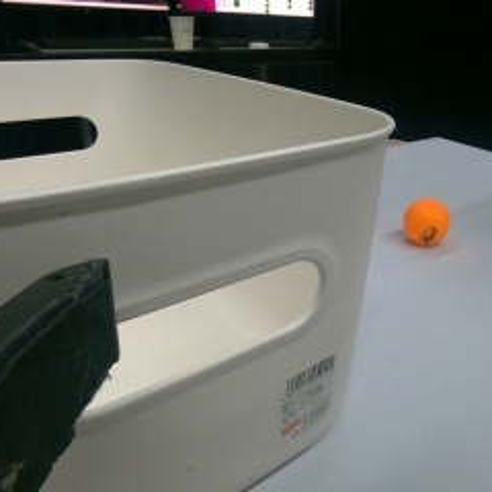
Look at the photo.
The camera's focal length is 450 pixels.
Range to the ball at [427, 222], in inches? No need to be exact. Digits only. 15
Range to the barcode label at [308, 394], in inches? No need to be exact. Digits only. 8
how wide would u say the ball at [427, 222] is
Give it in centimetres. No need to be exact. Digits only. 4
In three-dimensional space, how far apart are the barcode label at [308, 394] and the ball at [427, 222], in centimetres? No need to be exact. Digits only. 24
